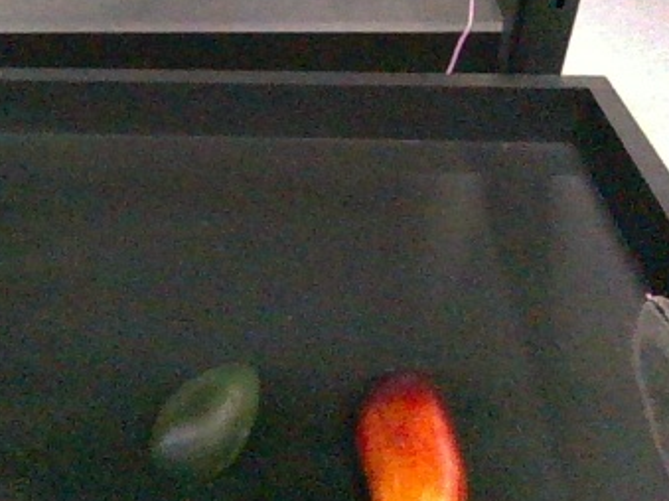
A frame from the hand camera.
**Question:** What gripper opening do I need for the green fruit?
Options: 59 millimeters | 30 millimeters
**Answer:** 59 millimeters

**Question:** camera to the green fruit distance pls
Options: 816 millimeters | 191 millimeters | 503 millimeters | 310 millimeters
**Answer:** 503 millimeters

